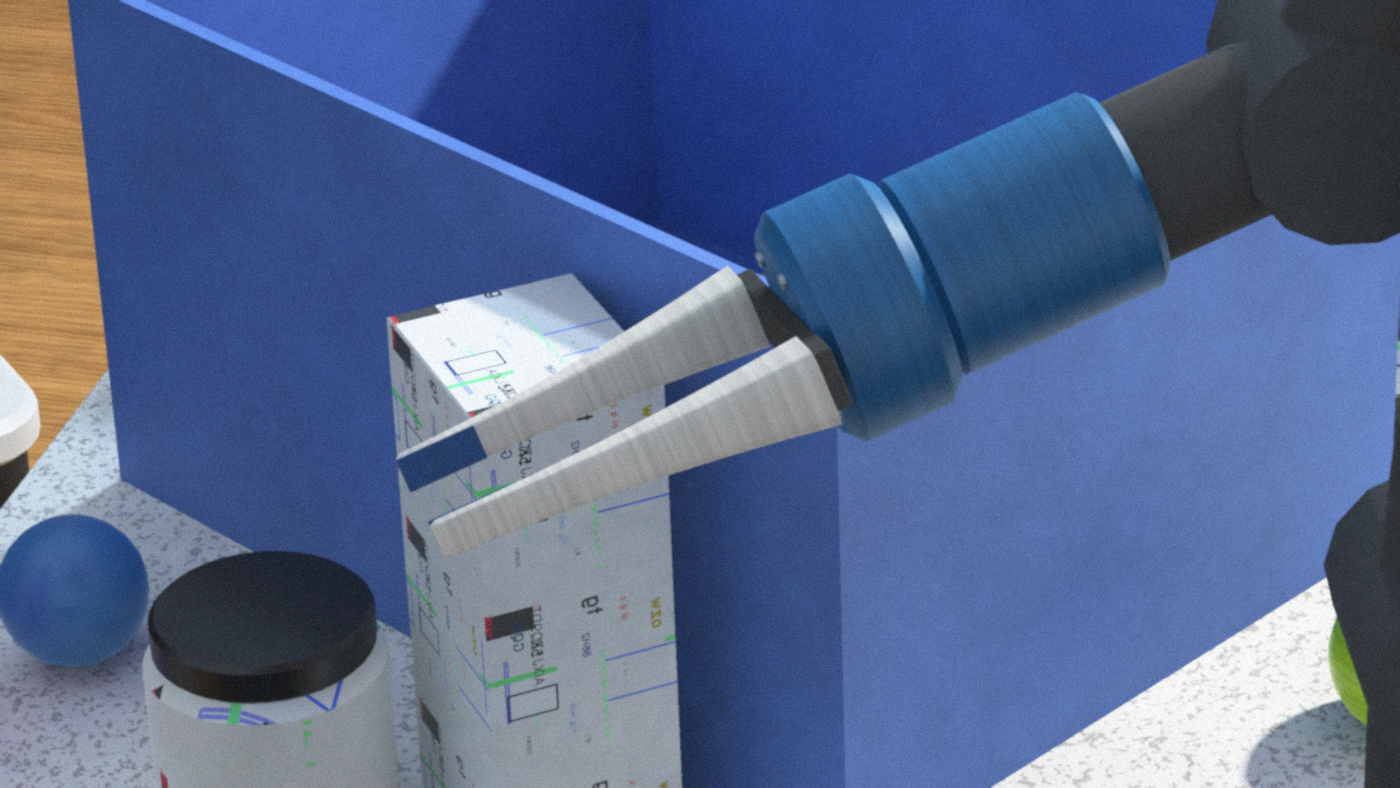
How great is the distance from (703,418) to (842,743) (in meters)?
0.287

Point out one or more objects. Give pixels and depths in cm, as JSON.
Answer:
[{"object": "jar", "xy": [269, 677], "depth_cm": 162.3}]

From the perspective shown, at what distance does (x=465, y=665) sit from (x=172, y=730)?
0.338 feet

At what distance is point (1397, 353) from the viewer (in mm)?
1832

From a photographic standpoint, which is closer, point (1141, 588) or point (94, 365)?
point (1141, 588)

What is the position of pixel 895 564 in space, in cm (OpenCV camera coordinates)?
(6.6, 5.7, 162.6)

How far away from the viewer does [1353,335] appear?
178.1 centimetres

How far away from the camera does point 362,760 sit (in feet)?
5.428

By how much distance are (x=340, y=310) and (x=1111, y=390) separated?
28.7 cm

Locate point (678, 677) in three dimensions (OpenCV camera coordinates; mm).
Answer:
(-8, 100, 1695)

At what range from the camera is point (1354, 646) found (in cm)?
146.4

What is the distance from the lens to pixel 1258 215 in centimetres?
144.5

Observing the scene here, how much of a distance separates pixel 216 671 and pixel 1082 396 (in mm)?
313

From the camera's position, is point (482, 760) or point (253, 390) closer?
point (482, 760)

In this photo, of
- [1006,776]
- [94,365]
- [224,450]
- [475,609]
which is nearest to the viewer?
[475,609]

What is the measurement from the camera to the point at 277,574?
5.488 ft

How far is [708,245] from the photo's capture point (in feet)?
6.778

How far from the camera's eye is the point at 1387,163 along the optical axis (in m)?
1.427
